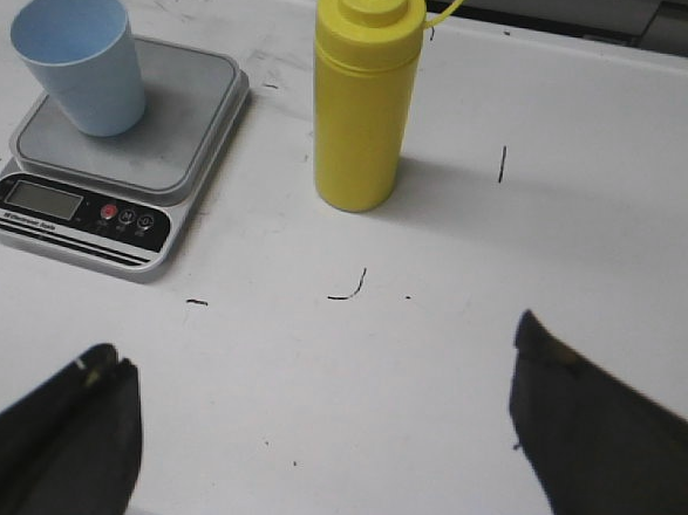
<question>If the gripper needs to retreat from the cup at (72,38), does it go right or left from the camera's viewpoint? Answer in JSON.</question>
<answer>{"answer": "right"}</answer>
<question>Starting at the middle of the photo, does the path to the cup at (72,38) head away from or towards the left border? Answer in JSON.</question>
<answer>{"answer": "towards"}</answer>
